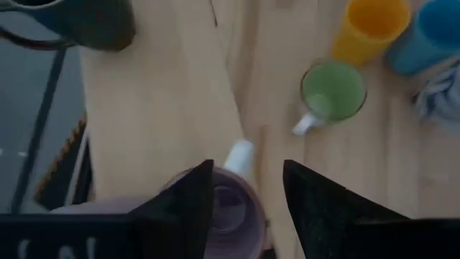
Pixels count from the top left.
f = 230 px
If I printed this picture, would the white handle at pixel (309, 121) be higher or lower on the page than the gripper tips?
higher
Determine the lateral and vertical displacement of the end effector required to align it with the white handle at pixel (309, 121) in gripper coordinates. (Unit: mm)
98 right / 42 down
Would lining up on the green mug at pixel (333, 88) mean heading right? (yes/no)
yes
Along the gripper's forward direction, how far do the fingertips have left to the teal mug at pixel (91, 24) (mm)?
170
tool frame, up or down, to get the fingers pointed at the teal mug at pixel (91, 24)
up
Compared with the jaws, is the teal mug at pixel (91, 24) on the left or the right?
left
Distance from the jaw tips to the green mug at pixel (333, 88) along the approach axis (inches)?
10.5
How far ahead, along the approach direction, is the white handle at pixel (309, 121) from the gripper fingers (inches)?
8.5
